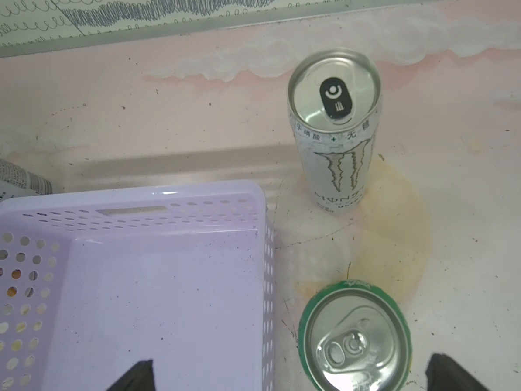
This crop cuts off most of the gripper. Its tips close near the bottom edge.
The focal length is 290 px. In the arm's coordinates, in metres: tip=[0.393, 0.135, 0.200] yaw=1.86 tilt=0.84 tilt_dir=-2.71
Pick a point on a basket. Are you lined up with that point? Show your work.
Basket: pixel (120, 276)
Going straight down, the gripper lands at: (310, 356)
Offset right in the picture ≈ -0.213 m
Offset up in the picture ≈ 0.059 m
Picture right, in the arm's axes = (cos(yaw), sin(yaw)) = (cos(1.86), sin(1.86)) = (-0.285, 0.958)
Picture up, in the arm's axes = (-sin(yaw), cos(yaw)) = (-0.958, -0.285)
Move = offset right × picture right + offset up × picture up = -0.213 × (-0.285, 0.958) + 0.059 × (-0.958, -0.285) = (0.004, -0.221) m
Target = tip + move = (0.393, 0.135) + (0.004, -0.221) = (0.397, -0.086) m
Distance to move = √(0.004² + (-0.221)²) = 0.221 m
Lined up (within 0.02 m)? 0.221 ≥ 0.02, so no
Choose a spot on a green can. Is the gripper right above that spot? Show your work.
Green can: pixel (356, 349)
Going straight down, the gripper lands at: (310, 356)
Offset right in the picture ≈ 0.024 m
Offset up in the picture ≈ 0.004 m
Picture right, in the arm's axes = (cos(yaw), sin(yaw)) = (cos(1.86), sin(1.86)) = (-0.285, 0.958)
Picture up, in the arm's axes = (-sin(yaw), cos(yaw)) = (-0.958, -0.285)
Move = offset right × picture right + offset up × picture up = 0.024 × (-0.285, 0.958) + 0.004 × (-0.958, -0.285) = (-0.011, 0.022) m
Target = tip + move = (0.393, 0.135) + (-0.011, 0.022) = (0.382, 0.157) m
Distance to move = √((-0.011)² + 0.022²) = 0.025 m
Lined up (within 0.02 m)? 0.025 ≥ 0.02, so no
